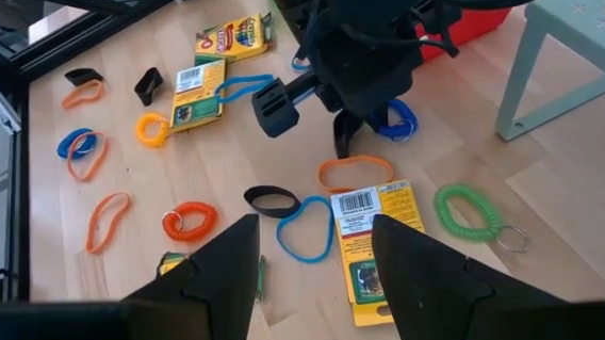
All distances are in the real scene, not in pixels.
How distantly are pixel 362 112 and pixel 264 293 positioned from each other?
0.578ft

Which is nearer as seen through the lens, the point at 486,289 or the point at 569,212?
the point at 486,289

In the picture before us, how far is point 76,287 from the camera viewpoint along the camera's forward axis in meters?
0.353

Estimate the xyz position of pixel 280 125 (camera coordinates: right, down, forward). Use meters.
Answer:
(-0.018, -0.037, 0.285)

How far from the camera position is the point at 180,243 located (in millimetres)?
347

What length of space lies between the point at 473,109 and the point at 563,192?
10.5 cm

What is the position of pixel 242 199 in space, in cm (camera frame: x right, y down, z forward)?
(-6.2, 3.1, 35.4)

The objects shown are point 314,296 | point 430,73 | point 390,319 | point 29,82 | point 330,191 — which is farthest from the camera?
point 29,82

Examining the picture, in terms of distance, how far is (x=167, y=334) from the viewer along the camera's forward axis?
39 millimetres

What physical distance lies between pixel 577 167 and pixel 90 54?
66.9 centimetres

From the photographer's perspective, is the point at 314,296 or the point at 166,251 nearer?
the point at 314,296

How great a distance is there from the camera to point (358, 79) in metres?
0.230

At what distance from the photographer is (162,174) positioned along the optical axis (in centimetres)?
39.7

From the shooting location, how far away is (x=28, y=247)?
400 millimetres

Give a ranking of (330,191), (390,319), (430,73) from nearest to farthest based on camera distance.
(390,319), (330,191), (430,73)

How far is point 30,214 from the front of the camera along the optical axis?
421mm

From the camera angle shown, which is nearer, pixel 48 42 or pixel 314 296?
pixel 314 296

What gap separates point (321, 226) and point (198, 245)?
12.5 centimetres

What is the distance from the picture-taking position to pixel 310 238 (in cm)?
31.6

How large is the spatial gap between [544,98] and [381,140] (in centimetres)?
15.1

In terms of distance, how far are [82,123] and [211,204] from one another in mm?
270

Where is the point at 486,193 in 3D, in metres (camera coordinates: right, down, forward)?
(0.156, 0.020, 0.299)

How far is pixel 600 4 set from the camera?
0.198 metres
